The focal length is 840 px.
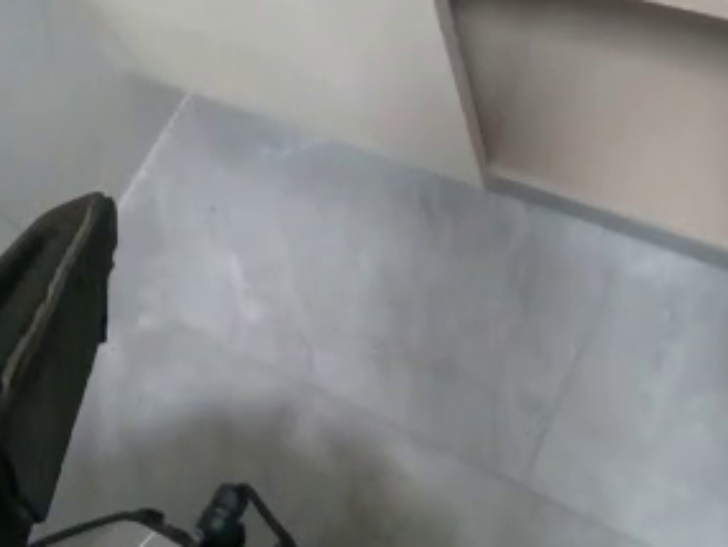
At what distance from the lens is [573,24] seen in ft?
2.54

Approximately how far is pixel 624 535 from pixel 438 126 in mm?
395

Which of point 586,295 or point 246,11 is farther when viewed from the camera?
point 586,295

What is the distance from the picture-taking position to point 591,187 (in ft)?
2.37

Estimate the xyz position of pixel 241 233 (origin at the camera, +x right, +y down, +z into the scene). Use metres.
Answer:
(-0.136, -0.044, 0.928)

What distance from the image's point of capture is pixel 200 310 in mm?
915

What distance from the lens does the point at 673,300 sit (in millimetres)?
761

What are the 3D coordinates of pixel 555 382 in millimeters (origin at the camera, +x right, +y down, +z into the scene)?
(177, 100, 773)

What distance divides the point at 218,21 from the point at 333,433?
0.41m

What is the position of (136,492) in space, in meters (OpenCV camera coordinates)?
(-0.236, 0.226, 0.875)

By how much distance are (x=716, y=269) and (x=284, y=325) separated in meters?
0.43

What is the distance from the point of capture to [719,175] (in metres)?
0.70

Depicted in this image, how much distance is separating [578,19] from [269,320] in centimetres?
43.4

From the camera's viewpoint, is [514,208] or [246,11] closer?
[246,11]

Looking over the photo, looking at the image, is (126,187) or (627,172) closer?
(627,172)

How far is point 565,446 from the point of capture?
0.75 m

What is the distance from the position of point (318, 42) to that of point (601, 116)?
0.998 feet

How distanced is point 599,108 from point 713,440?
0.31 meters

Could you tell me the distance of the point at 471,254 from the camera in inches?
33.08

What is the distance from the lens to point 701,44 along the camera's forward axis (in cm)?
73.5

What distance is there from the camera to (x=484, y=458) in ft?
2.54
